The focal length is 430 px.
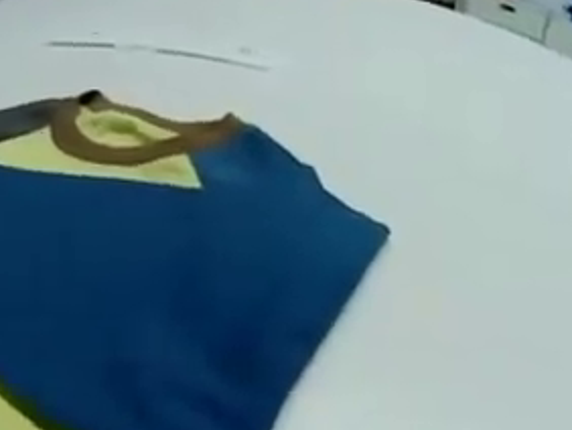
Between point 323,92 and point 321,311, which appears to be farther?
point 323,92

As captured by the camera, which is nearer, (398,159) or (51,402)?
(51,402)

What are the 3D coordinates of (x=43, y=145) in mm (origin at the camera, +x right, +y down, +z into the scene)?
(-153, -52, 245)

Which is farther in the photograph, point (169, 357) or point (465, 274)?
point (465, 274)

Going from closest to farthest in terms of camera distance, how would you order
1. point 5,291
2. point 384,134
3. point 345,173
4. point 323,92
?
point 5,291, point 345,173, point 384,134, point 323,92

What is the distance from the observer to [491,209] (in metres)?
0.240

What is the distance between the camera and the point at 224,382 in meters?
0.134

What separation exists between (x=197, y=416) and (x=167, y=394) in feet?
0.041

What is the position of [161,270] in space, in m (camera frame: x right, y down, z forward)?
(-0.050, 0.022, 0.167)

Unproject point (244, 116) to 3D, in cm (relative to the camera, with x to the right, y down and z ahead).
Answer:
(-2.7, -6.9, 29.2)

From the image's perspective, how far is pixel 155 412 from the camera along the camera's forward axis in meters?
0.121

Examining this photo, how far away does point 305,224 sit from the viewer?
0.200 metres

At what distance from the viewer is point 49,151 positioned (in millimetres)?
239

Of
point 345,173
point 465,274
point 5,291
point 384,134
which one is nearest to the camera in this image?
point 5,291

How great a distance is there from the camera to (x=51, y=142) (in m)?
0.247

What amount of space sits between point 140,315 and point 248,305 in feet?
0.134

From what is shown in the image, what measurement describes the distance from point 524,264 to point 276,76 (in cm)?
24.5

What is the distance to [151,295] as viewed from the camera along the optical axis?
0.514 ft

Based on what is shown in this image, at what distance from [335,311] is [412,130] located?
0.606ft

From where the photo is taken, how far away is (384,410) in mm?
138

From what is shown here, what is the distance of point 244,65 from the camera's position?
0.371 m

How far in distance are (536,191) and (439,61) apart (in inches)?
9.61

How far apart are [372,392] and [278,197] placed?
10.5cm
